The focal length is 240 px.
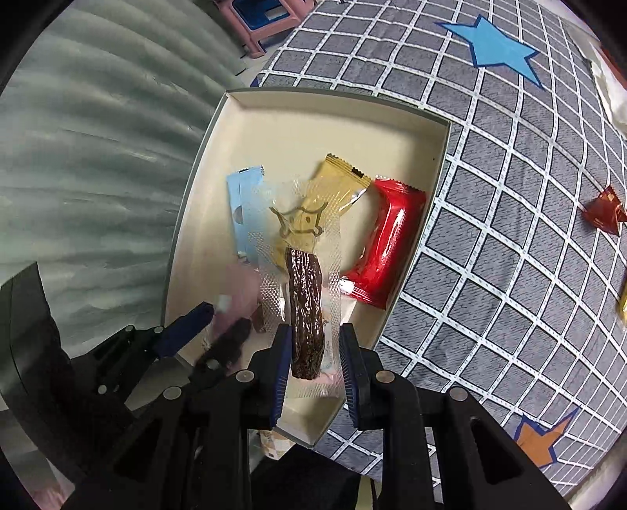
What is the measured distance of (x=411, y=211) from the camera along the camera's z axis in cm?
17.0

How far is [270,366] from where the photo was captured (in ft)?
0.270

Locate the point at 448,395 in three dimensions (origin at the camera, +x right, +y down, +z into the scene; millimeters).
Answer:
(43, 42, 61)

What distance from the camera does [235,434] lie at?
4.8 centimetres

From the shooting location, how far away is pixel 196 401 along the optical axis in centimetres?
6.3

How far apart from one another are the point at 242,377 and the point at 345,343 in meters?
0.045

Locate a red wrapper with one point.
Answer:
[604,212]

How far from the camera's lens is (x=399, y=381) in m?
0.070

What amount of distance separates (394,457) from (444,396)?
1.30 inches

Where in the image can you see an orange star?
(545, 439)

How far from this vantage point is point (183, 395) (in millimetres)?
61

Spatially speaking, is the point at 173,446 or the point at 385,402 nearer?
the point at 173,446

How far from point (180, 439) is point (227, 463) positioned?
0.017 meters

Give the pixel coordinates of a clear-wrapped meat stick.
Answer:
[306, 306]

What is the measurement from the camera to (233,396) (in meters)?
0.063

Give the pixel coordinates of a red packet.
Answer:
(388, 243)

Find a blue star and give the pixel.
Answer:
[498,51]

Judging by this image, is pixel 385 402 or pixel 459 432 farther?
pixel 385 402

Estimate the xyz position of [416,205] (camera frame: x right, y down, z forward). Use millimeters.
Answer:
(78, -45, 169)

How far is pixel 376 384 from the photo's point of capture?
7.0cm
